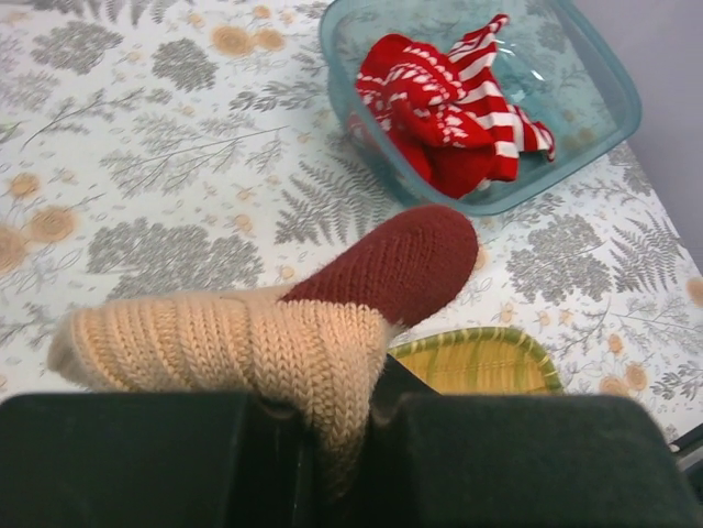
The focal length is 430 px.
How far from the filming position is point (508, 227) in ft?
1.528

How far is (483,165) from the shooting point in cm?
38.7

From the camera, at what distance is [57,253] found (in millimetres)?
317

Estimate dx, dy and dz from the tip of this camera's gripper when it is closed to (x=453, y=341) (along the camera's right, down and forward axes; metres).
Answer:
(0.093, 0.043, 0.210)

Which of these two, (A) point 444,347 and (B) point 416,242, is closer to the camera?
(B) point 416,242

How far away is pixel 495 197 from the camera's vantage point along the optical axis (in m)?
0.442

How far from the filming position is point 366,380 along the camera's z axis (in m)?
0.074

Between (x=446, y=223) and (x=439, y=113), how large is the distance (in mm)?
326

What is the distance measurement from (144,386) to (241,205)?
319 mm

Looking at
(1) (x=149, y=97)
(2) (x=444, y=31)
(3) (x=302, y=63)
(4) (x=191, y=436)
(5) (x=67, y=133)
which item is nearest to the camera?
(4) (x=191, y=436)

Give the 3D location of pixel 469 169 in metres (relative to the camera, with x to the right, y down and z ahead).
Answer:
(0.116, -0.089, 0.392)

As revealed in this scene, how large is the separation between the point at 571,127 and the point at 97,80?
1.800ft

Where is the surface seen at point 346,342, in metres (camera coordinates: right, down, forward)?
(0.001, 0.012, 0.072)

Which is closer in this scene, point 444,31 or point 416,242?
point 416,242

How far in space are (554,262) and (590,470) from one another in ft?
1.606

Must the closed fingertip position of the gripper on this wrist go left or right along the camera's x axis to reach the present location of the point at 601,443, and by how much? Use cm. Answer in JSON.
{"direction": "right", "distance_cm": 2.0}

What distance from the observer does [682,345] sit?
1.605 feet

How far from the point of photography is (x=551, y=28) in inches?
24.58

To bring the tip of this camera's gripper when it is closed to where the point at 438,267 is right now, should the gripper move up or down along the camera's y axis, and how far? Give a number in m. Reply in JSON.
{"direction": "up", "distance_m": 0.018}

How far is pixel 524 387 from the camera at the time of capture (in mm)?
382

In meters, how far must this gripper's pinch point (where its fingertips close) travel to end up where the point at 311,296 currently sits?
0.073

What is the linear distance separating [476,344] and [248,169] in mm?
254

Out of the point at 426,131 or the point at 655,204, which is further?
the point at 655,204

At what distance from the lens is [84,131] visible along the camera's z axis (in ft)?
1.160

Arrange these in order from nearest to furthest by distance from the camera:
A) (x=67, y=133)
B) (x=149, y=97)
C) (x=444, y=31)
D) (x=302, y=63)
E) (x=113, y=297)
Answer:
1. (x=113, y=297)
2. (x=67, y=133)
3. (x=149, y=97)
4. (x=302, y=63)
5. (x=444, y=31)

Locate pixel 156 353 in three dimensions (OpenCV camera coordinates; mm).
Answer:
(-30, 14, 70)

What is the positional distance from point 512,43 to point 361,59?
244mm
